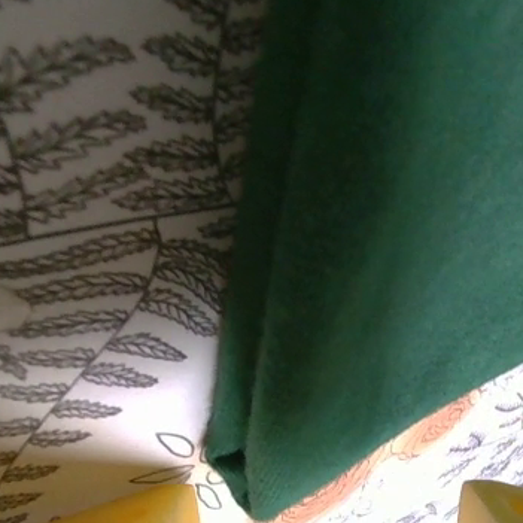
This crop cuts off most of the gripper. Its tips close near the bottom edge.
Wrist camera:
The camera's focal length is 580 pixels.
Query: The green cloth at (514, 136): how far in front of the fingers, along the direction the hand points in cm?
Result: ~0.7 cm
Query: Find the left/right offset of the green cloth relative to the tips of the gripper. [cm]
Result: Right by 2.4 cm
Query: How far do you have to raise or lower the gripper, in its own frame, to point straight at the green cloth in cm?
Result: Up by 5.7 cm
